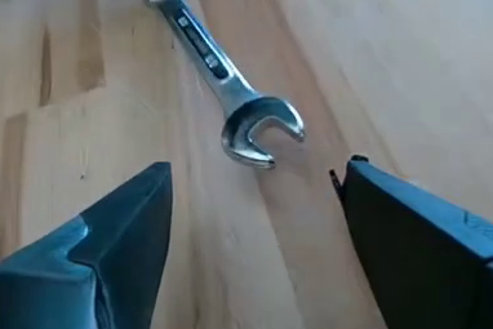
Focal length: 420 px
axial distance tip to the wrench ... 33mm
